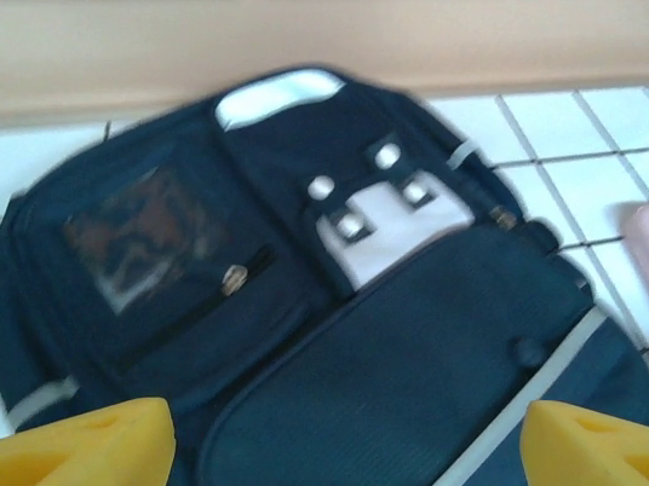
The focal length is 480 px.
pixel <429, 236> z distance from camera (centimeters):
32.4
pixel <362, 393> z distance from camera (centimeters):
25.5
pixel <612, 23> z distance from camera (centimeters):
51.5
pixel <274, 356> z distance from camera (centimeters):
27.2
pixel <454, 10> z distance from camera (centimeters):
46.2
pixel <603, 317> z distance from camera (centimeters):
27.6
